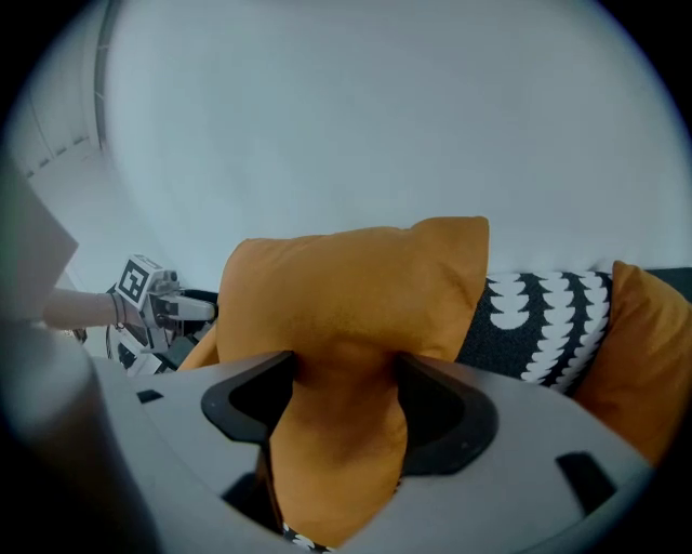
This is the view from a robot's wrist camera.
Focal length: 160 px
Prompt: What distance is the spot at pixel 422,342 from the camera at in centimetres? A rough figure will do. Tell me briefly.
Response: I'd say 8 cm.

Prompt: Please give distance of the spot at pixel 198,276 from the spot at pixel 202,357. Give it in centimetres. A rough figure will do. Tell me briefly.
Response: It's about 53 cm.

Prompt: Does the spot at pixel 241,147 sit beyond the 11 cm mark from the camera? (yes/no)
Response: Yes

